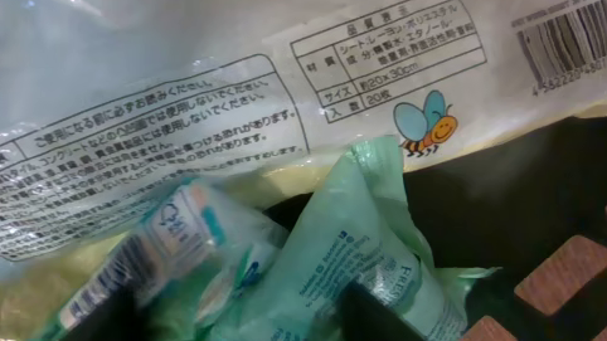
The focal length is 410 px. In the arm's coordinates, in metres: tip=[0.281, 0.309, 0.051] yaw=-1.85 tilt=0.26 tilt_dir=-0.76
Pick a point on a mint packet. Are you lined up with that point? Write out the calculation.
Mint packet: pixel (198, 251)
Where the gripper would land: (239, 307)
Gap right in the image ≈ -0.010 m
Gap up in the image ≈ 0.019 m
Image right, in the arm's axes = (cos(yaw), sin(yaw)) = (cos(-1.85), sin(-1.85)) = (-0.276, -0.961)
Image up, in the arm's axes = (-sin(yaw), cos(yaw)) = (0.961, -0.276)
Move = gap right × image right + gap up × image up = -0.010 × (-0.276, -0.961) + 0.019 × (0.961, -0.276) = (0.021, 0.004) m
New position = tip + move = (0.281, 0.309) + (0.021, 0.004) = (0.302, 0.313) m
Distance to move = √(0.021² + 0.004²) = 0.021 m
Lined up (within 0.02 m)? 0.021 ≥ 0.02, so no
